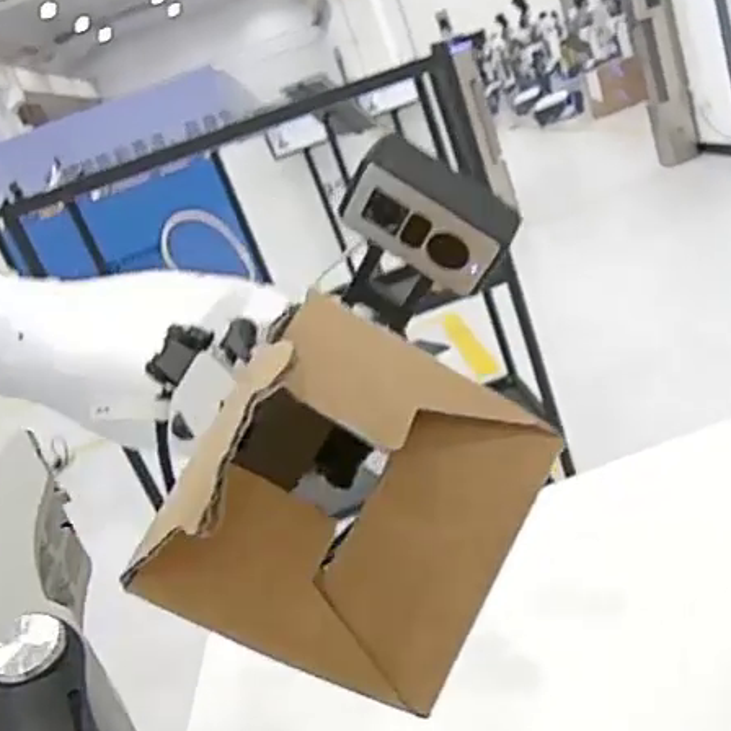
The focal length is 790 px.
(1) is the small brown cardboard carton at (374, 612) over 0.04 m wide
Solution: yes
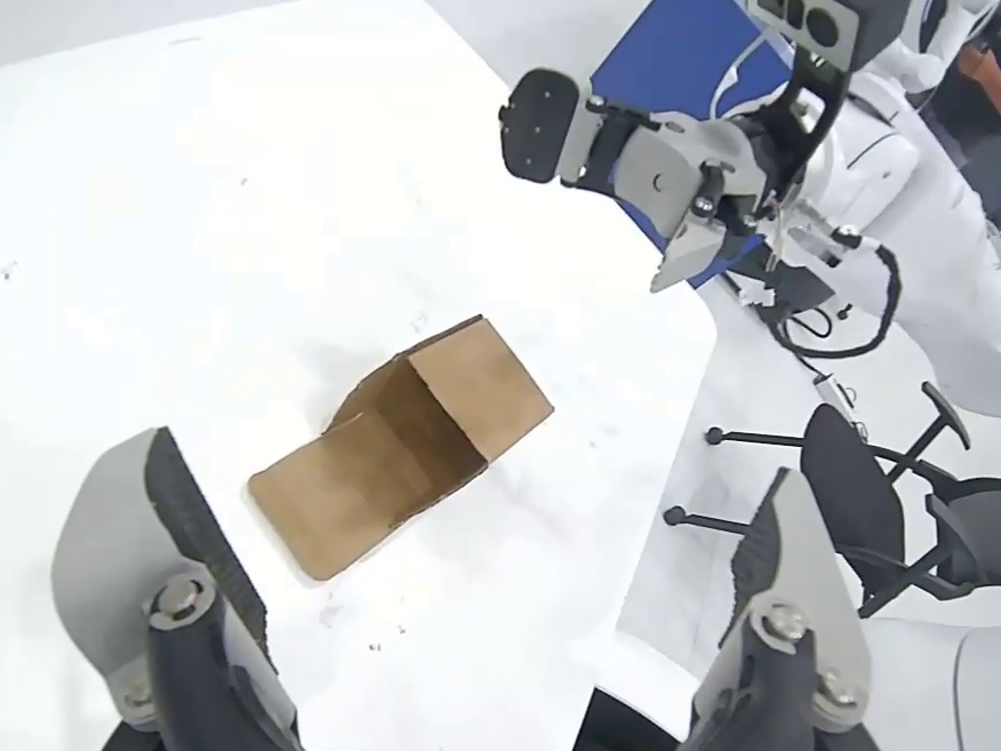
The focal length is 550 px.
(2) is the cardboard over 0.2 m wide
Solution: no
